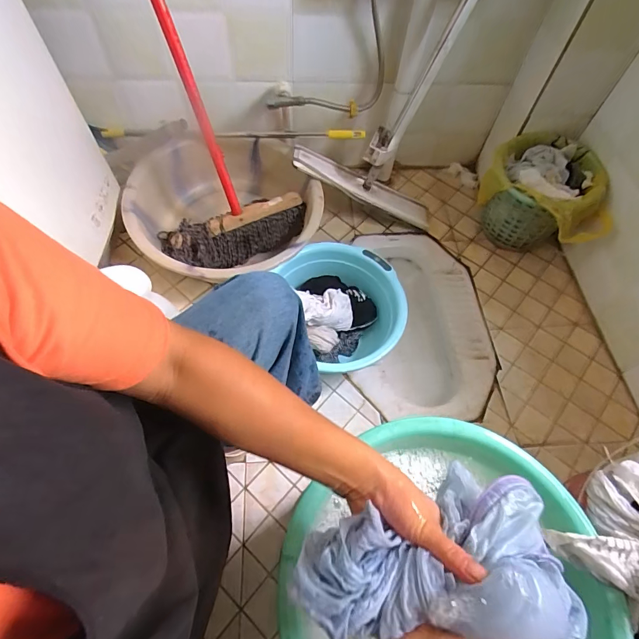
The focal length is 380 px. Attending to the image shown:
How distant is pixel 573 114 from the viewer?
3.389 ft

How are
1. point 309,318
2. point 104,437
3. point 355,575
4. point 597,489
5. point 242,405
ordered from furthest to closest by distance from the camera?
point 309,318, point 597,489, point 242,405, point 355,575, point 104,437

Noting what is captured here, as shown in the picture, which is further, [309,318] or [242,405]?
[309,318]

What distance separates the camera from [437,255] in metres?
1.125

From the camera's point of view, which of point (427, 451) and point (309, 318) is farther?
point (309, 318)

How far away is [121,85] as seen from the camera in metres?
1.011

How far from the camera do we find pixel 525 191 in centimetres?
94.1

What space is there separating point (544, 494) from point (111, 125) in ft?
4.254

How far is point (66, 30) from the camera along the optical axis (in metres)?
0.941

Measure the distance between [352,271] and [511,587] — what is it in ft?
2.533

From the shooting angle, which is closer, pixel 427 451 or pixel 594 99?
pixel 427 451

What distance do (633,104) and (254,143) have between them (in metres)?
0.966

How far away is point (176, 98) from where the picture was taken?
98.5cm

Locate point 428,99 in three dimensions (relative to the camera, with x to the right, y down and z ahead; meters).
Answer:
(0.288, -0.583, 1.019)

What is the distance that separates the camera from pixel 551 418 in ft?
2.967

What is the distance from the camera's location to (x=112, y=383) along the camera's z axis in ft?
0.924

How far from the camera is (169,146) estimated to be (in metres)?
1.089

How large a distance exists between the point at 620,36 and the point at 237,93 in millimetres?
924

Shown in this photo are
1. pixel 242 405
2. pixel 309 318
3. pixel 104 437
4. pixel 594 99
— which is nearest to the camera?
pixel 104 437

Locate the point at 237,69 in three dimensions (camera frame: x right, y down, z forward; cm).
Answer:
(-24.2, -73.8, 113.4)

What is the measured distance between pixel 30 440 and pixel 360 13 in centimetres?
104.8

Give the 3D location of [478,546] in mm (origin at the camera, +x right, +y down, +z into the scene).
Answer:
(124, 178, 301)

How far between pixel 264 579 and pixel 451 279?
85.7cm
